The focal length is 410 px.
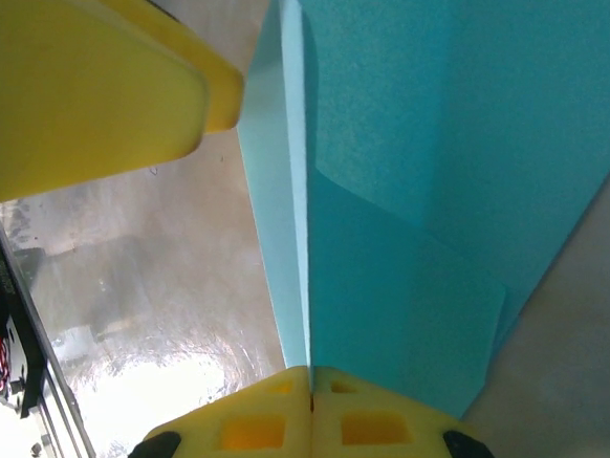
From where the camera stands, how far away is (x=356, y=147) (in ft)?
0.332

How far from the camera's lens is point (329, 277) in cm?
10.8

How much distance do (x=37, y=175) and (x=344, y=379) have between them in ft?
0.213

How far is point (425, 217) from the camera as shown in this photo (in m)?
0.090

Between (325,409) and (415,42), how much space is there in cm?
7.7

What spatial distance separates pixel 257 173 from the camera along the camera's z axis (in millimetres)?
128

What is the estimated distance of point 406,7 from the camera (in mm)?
91

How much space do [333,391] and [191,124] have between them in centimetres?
5.7

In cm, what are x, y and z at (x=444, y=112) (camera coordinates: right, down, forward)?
(2.9, -2.4, 8.6)

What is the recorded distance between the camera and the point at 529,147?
0.247 feet

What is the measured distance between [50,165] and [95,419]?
0.224 metres

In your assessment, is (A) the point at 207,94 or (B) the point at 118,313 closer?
(A) the point at 207,94

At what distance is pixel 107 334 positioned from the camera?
0.215m

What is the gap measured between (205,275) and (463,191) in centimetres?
9.8

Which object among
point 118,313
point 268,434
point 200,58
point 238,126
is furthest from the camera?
point 118,313

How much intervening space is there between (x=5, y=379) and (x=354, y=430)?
0.385 meters

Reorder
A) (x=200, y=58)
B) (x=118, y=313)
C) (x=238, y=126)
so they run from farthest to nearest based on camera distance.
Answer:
(x=118, y=313)
(x=238, y=126)
(x=200, y=58)

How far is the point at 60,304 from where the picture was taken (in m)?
0.265

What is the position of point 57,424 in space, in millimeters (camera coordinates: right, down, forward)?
(-172, 136, 283)

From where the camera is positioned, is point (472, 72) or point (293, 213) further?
point (293, 213)

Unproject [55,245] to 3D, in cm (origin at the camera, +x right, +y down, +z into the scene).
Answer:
(-16.3, 1.1, 26.7)

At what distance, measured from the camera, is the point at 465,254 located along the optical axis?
8.4cm

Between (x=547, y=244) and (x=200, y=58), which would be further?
(x=200, y=58)
